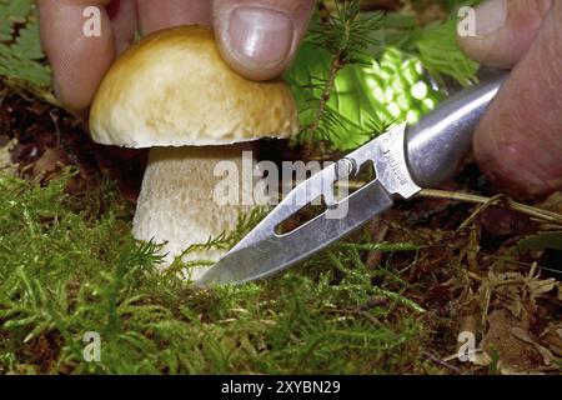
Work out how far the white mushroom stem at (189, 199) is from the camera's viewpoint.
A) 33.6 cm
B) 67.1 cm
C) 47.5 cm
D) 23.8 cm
D)
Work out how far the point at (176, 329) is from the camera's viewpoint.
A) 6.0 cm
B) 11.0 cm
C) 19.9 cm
C)
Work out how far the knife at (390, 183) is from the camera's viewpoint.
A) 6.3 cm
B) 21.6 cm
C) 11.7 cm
B)
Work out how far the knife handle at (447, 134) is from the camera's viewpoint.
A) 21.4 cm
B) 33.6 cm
A)
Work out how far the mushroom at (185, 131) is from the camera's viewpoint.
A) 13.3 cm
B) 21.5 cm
B)
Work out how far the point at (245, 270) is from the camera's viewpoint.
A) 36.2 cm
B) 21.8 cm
B)
